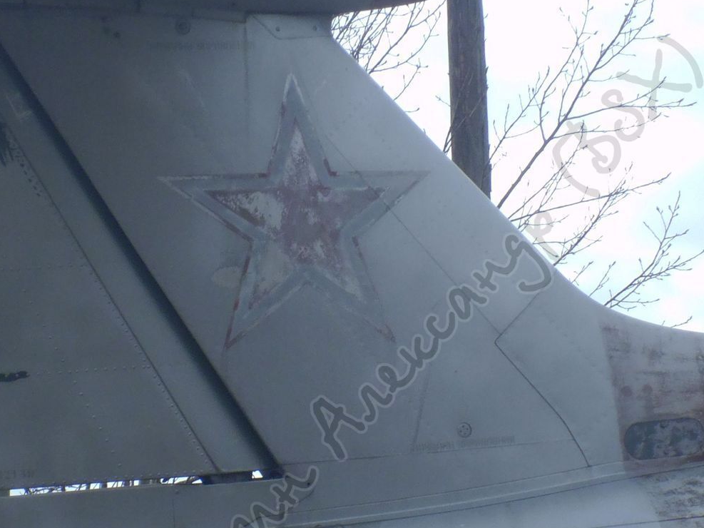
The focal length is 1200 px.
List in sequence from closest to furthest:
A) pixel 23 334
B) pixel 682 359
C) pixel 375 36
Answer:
pixel 23 334
pixel 682 359
pixel 375 36

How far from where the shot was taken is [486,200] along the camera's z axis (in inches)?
169

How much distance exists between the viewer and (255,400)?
12.5ft

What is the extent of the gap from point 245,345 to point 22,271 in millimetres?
709

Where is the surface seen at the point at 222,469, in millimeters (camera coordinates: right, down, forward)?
(-404, 644, 3756)

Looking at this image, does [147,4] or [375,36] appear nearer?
[147,4]

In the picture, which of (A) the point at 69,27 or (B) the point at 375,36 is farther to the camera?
(B) the point at 375,36

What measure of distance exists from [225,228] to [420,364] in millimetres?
796

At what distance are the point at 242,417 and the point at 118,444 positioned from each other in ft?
1.31

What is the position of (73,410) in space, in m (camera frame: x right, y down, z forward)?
(-0.84, 0.44, 3.65)

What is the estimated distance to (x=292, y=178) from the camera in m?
3.95

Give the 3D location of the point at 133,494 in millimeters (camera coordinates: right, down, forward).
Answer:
(-668, 703, 3664)

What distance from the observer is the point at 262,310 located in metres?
3.85

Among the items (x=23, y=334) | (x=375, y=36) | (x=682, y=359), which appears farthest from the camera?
(x=375, y=36)

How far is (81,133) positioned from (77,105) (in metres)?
0.08

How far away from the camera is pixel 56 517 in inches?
141

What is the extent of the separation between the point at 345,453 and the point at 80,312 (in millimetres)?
947

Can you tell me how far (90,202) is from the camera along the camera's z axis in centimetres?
378

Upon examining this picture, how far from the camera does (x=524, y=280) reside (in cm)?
421

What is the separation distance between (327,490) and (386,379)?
423 millimetres

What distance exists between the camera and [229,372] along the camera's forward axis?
3.80 meters

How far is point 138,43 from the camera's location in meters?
3.81
